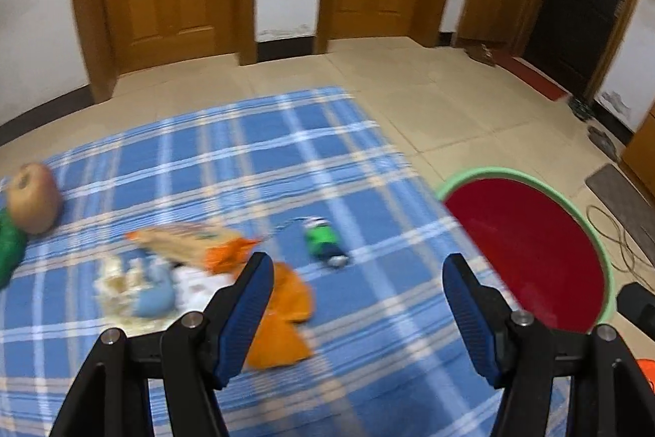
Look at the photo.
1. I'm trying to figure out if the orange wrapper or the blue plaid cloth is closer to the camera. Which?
Going with the orange wrapper.
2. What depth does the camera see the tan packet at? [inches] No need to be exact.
7 inches.
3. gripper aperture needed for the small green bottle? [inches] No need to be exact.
1 inch wide.
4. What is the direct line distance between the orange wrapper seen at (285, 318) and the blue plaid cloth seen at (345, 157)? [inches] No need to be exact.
They're about 7 inches apart.
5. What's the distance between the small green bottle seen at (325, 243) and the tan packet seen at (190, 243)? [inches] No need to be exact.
Somewhere around 4 inches.
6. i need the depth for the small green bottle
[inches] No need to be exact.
9 inches.
